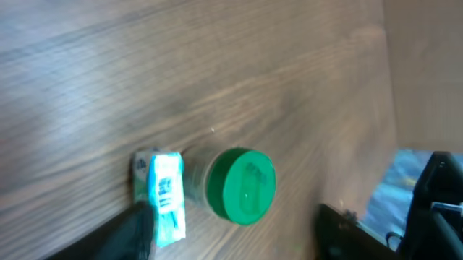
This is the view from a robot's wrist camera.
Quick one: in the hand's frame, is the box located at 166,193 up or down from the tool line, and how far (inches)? 2.1 down
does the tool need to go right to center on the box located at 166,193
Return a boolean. false
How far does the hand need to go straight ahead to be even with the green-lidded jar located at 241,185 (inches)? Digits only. 3.3
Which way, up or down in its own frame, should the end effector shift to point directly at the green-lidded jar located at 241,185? down
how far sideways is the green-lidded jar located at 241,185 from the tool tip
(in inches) 0.3 to the right
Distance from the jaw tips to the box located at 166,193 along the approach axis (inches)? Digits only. 2.9
